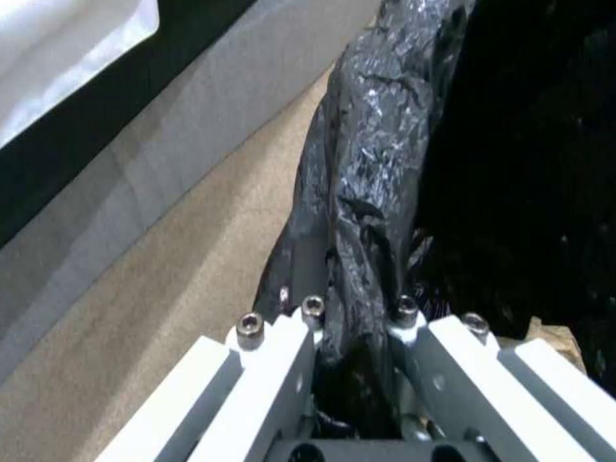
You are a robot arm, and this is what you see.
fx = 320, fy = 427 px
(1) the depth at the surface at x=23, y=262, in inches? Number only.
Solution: 14.9
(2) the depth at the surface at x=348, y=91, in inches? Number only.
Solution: 4.4
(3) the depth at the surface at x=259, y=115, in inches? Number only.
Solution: 24.7
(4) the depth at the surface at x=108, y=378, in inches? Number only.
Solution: 16.5
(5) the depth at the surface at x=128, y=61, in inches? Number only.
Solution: 13.4
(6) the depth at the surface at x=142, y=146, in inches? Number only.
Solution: 17.6
